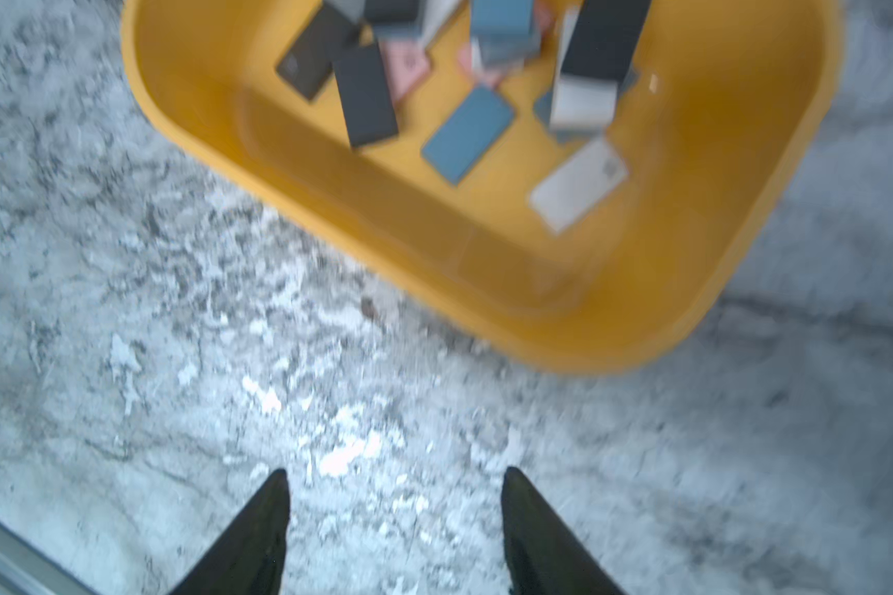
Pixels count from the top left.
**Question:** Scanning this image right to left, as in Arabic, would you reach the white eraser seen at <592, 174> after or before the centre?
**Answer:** Before.

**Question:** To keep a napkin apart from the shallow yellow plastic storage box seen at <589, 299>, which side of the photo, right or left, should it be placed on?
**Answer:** Left.

